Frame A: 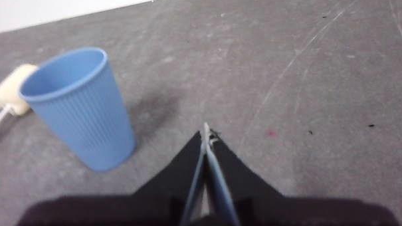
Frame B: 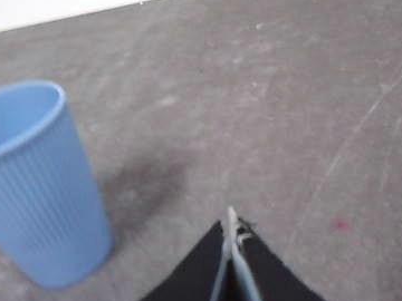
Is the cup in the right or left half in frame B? left
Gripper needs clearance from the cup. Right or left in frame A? right
